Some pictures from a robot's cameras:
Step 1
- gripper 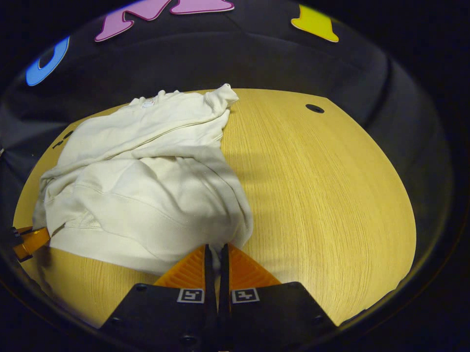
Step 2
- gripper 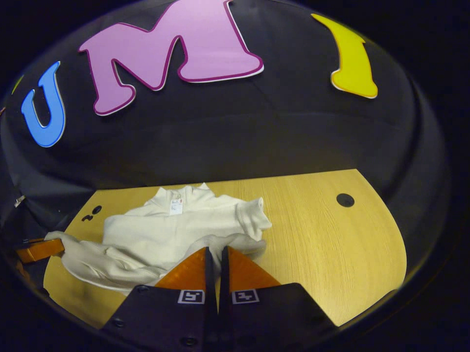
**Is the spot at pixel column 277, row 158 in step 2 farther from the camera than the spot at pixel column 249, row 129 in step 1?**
Yes.

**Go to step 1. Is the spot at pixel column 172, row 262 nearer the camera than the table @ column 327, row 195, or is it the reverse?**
The spot at pixel column 172, row 262.

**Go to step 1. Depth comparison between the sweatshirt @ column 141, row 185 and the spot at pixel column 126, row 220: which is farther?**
The sweatshirt @ column 141, row 185.

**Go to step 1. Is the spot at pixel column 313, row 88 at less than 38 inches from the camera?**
Yes.

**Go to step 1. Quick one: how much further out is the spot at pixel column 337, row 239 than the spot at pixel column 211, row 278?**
2.9 inches.

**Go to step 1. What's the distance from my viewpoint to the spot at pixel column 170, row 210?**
5.8 inches.

